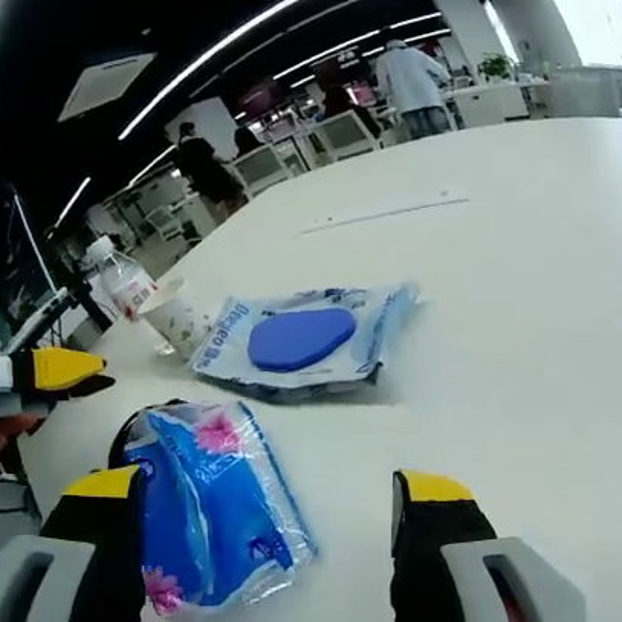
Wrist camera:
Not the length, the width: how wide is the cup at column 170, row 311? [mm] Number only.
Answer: 53
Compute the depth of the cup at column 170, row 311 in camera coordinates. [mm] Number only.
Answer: 328
